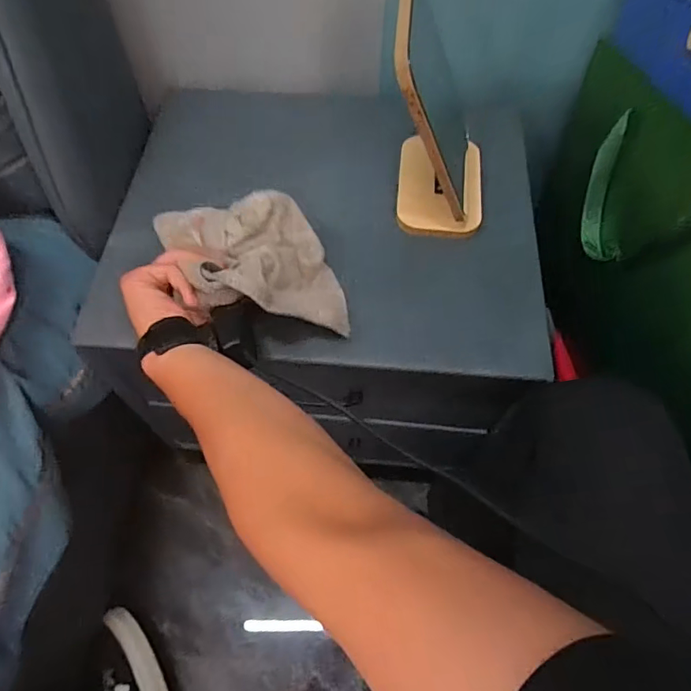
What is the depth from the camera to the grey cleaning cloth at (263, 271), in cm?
49.3
